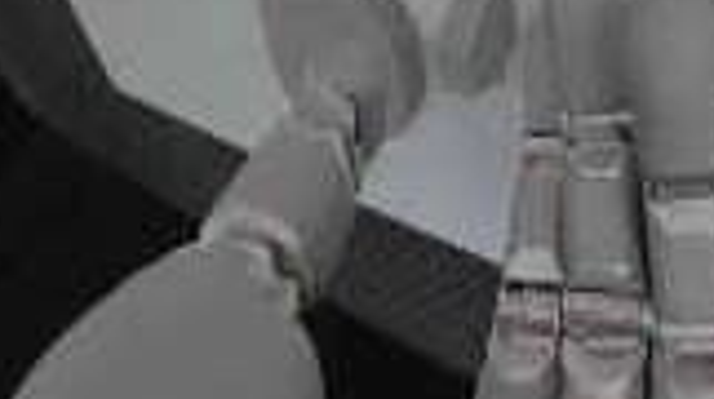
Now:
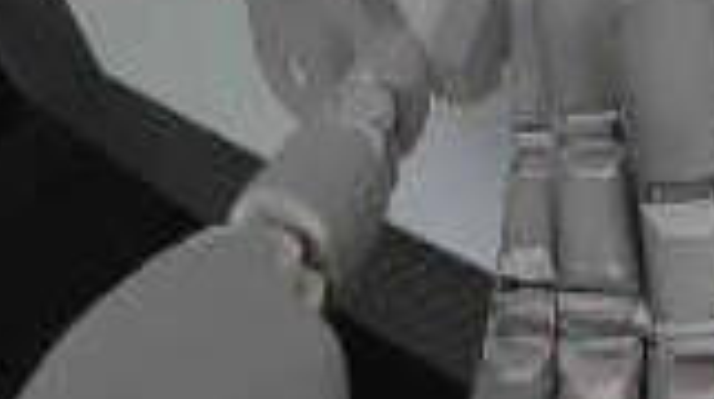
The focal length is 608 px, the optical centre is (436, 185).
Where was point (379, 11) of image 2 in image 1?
[389, 16]
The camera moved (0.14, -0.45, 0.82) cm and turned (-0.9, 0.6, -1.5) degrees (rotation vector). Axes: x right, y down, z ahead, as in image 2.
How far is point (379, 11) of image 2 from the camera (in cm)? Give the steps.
Same point in image 1: (389, 16)
Lens distortion: too large to triangulate
Estimated depth ≈ 15.7 cm
